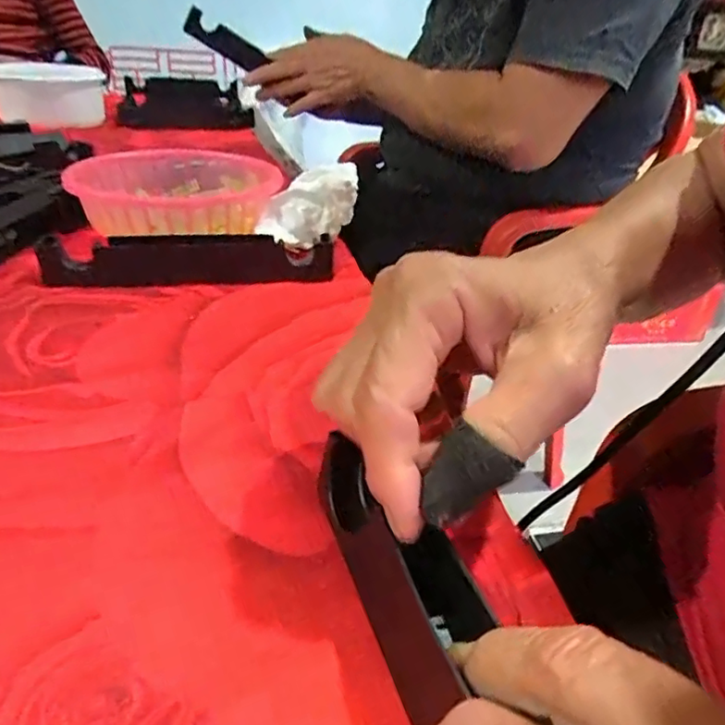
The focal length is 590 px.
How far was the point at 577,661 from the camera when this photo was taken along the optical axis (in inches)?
4.84

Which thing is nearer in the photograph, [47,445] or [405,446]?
[405,446]

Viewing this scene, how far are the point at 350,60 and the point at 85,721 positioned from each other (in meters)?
0.716

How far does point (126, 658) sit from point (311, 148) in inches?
31.90

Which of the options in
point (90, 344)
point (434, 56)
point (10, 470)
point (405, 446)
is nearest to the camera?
point (405, 446)

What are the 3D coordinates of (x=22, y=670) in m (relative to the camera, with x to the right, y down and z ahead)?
(-0.097, 0.088, 0.168)

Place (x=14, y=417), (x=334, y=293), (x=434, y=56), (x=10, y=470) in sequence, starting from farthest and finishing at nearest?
(x=434, y=56) → (x=334, y=293) → (x=14, y=417) → (x=10, y=470)

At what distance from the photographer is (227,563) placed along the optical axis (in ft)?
0.679

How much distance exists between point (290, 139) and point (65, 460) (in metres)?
0.683

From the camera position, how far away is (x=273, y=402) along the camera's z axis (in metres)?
0.287

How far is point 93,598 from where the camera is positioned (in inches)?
7.48

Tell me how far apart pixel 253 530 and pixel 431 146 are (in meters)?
0.525

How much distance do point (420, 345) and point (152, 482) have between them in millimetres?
129

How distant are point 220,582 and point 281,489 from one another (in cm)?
4.7

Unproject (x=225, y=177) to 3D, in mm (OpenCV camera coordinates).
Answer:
(-127, -172, 543)

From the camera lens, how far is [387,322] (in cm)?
18.6

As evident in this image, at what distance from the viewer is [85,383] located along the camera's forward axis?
0.973 feet

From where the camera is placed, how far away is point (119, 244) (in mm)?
393

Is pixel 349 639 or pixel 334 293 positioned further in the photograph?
pixel 334 293

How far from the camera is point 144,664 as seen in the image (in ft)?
0.568

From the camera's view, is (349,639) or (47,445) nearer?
(349,639)

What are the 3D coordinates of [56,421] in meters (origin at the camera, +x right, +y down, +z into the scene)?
(-0.139, 0.027, 0.266)

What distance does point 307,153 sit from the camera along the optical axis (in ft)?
2.881
